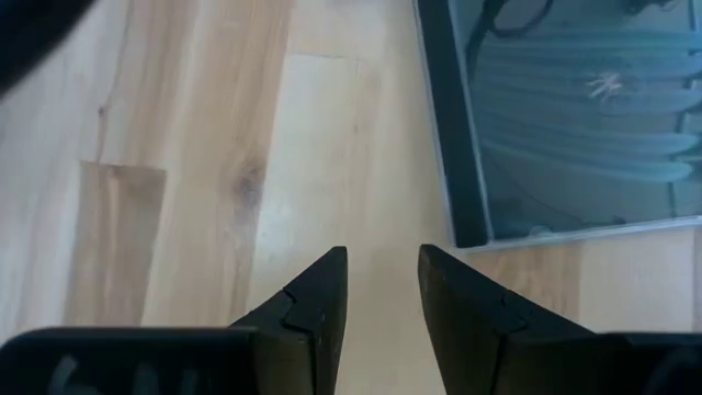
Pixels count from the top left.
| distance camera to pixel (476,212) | 5.8 inches |
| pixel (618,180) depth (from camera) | 5.9 inches |
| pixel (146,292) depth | 5.9 inches |
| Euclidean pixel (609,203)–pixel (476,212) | 2.3 inches |
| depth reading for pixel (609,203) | 5.9 inches |
